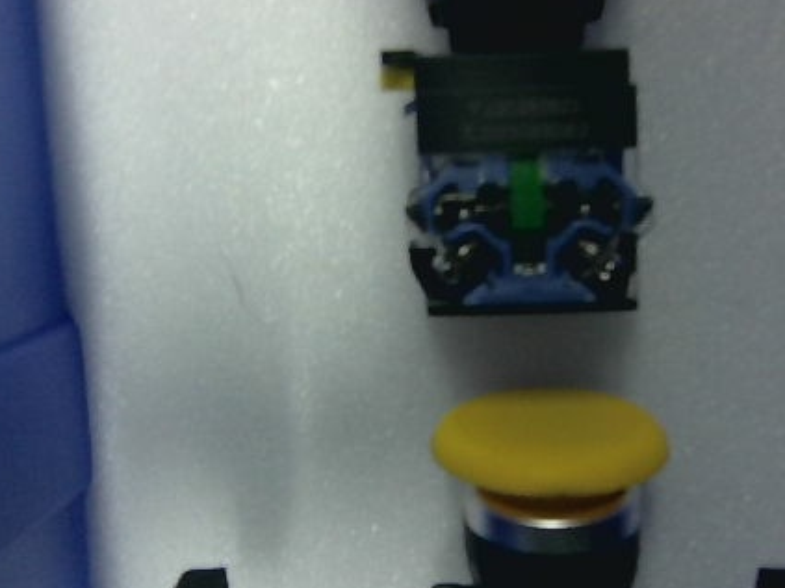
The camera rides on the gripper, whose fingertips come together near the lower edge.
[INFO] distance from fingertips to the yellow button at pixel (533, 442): 37 millimeters
